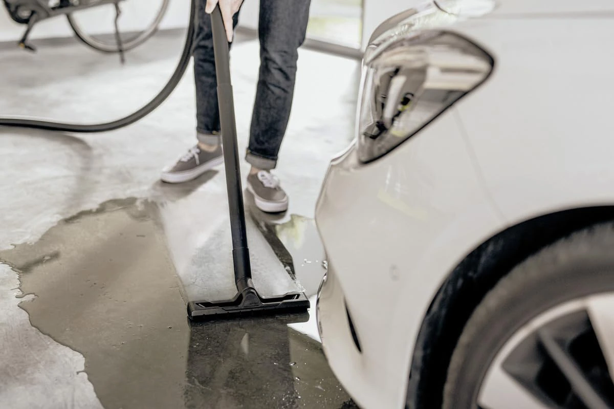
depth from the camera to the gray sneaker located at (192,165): 3.19 meters
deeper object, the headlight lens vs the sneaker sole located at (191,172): The sneaker sole
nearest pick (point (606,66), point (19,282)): Point (606,66)
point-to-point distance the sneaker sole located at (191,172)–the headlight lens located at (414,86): 1.57 meters
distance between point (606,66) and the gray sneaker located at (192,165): 1.84 meters
